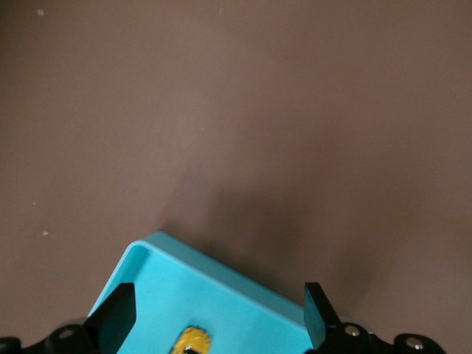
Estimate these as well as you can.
how far to strafe and how far to raise or lower to aim at the teal tray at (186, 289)
Report lengths in m. A rough figure will do. Answer: 0.07 m to the left, 0.12 m down
Along the gripper's pointing direction, how far is the fingertip plane from the teal tray? Report lengths in m. A rough figure will do. Answer: 0.24 m
